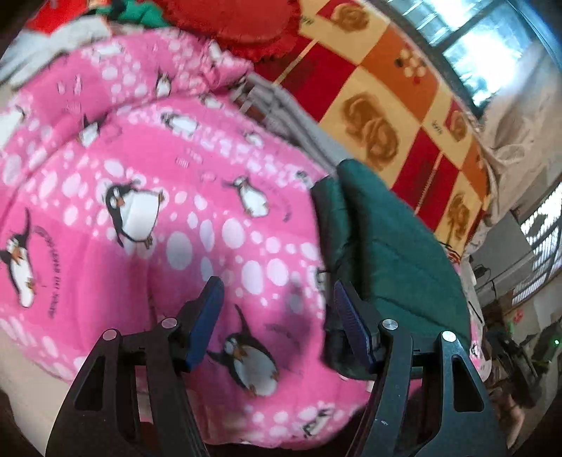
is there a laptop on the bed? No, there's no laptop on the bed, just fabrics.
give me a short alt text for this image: A black gripper over a bed with penguin-print fabric and a folded dark green cloth.
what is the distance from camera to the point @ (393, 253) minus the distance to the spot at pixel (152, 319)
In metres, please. 0.066 meters.
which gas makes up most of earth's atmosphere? Nitrogen
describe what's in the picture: Two black gripper fingers reach toward a bed covered in pink fabric with penguins and white dots, with a folded dark green cloth on it and a red and orange patterned fabric behind.
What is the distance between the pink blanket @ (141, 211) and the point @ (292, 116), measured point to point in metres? Best guess: 0.335 meters.
